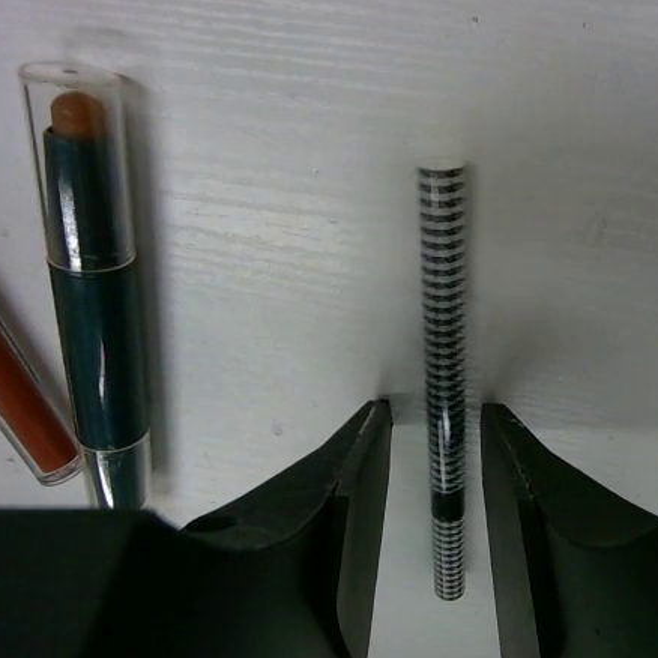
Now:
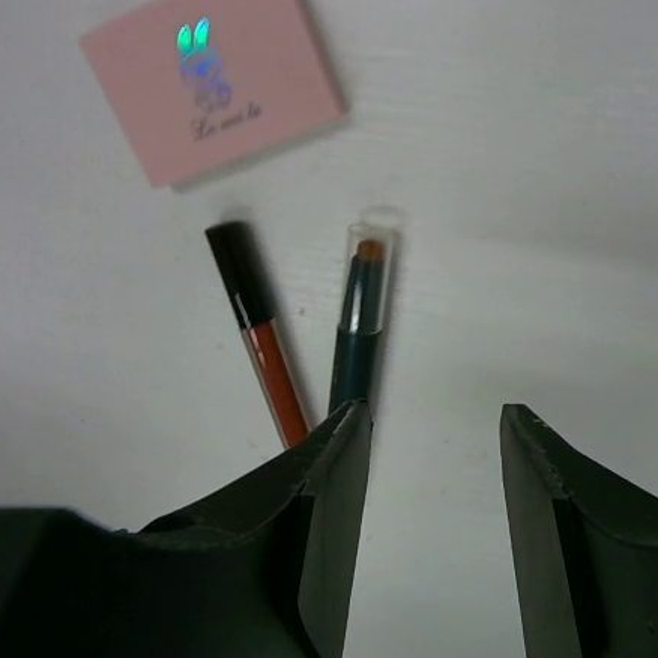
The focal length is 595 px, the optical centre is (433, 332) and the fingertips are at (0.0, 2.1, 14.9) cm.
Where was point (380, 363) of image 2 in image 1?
[141, 318]
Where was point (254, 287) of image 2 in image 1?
out of view
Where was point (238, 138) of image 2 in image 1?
out of view
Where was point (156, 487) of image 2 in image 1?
out of view
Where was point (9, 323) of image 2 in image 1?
out of view
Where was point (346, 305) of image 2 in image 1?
[50, 220]
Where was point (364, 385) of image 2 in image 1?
[122, 357]
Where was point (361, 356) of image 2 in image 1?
[100, 309]
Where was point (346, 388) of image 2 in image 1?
[84, 366]
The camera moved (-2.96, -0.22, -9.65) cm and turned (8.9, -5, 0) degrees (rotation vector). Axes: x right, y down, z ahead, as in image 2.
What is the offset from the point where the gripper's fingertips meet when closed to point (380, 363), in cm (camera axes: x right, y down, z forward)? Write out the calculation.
In image 1: (141, 318)
Lens distortion: small
With the camera's turn undone = (141, 318) rotated by (-8.9, 5, 0) degrees = (201, 410)
Disparity in x = 201 - 380 = -179 px
Pixels from centre = 201 - 433 = -232 px
Depth = (focal length × move right - pixels from centre × move ahead) / disparity = (595 × (-2.96) - (-232) × (-9.65)) / (-179) = (-1761.2 - 2238.8) / (-179) = -4000 / (-179) = 22.3 cm
Right of the camera = (x - centre x) × depth / focal length = (380 - 433) × 22.3 / 595 = -2.0 cm
Down from the camera = (y - centre y) × depth / focal length = (363 - 332) × 22.3 / 595 = 1.2 cm
From the fingertips = (right, down, depth) - fingertips = (-2.0, 1.2, 22.3) - (0.0, 2.1, 14.9) = (-2.0, -0.9, 7.4) cm
Between the fingers? no
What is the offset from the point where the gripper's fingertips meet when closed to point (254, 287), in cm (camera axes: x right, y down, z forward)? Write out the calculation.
In image 1: out of view, so can't triangulate
Estimated depth ≈ 21.6 cm
Right of the camera = (x - centre x) × depth / focal length = (254 - 433) × 21.6 / 595 = -6.5 cm
Down from the camera = (y - centre y) × depth / focal length = (287 - 332) × 21.6 / 595 = -1.6 cm
From the fingertips = (right, down, depth) - fingertips = (-6.5, -1.6, 21.6) - (0.0, 2.1, 14.9) = (-6.5, -3.7, 6.7) cm
Between the fingers? no
